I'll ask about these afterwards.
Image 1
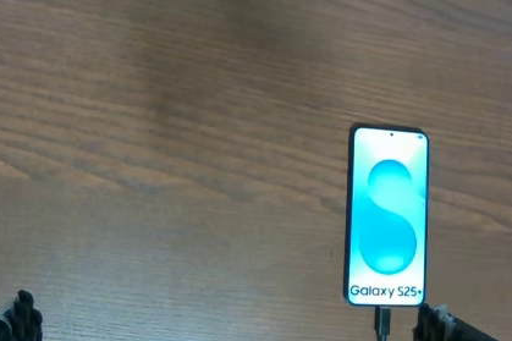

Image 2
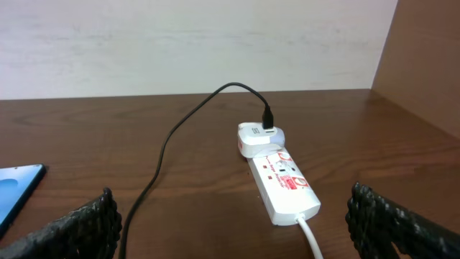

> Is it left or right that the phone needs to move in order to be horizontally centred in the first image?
left
